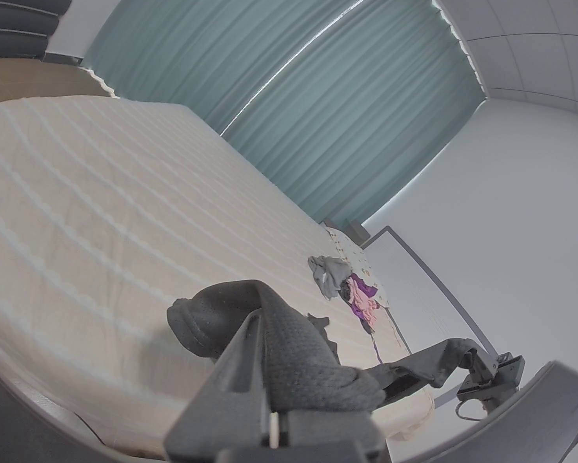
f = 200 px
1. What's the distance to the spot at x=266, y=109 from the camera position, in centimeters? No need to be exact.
150 cm.
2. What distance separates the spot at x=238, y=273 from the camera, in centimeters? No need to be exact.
50 cm.
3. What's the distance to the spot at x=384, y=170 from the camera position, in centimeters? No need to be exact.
192 cm.
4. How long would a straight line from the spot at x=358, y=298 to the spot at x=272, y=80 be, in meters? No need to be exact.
1.67 m.
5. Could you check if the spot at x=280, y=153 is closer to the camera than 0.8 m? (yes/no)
No.
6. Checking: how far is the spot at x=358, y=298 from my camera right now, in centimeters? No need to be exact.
97 cm.
